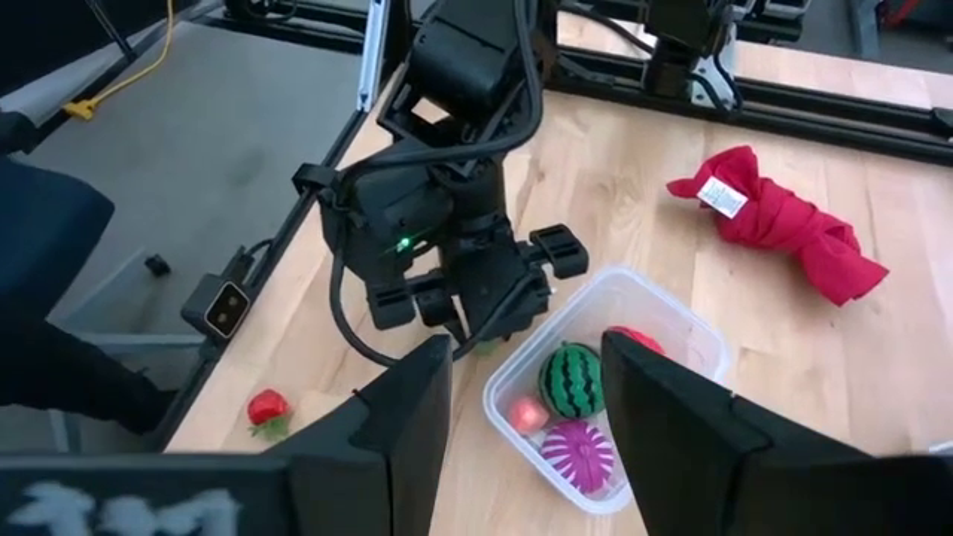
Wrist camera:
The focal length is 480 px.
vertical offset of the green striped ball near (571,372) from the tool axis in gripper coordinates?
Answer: down 0.152 m
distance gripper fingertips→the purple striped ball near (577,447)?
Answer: 0.288 m
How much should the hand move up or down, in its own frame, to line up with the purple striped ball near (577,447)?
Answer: down 0.198 m
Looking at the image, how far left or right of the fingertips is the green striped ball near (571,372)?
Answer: right 0.062 m
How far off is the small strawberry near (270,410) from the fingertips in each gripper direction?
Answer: left 0.184 m, then down 0.193 m, then forward 0.237 m
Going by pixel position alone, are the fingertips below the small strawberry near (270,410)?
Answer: no
